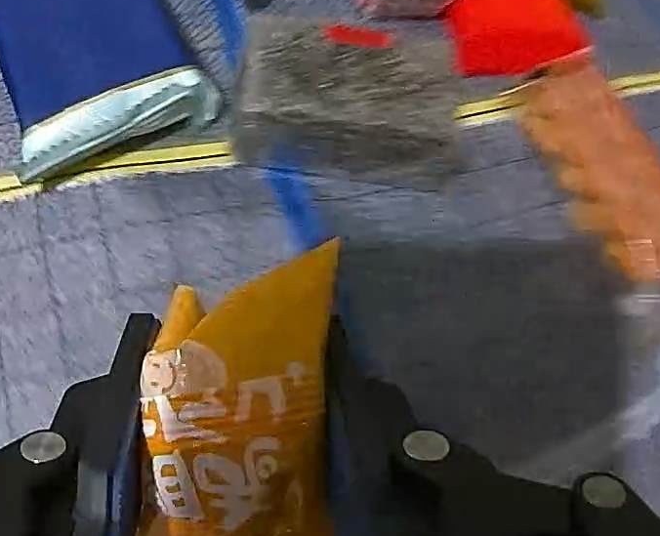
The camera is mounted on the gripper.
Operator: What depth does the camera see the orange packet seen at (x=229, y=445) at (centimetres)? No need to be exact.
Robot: Looks like 8 cm.
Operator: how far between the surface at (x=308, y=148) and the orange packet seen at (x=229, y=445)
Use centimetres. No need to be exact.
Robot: Around 10 cm, point to point.
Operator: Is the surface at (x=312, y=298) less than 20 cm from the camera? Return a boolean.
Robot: True
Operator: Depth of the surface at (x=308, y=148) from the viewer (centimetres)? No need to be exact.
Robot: I'd say 16 cm.
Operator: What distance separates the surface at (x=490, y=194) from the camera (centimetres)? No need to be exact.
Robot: 18 cm from the camera.
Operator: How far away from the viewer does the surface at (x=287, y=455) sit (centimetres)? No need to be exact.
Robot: The surface at (x=287, y=455) sits about 9 cm away.
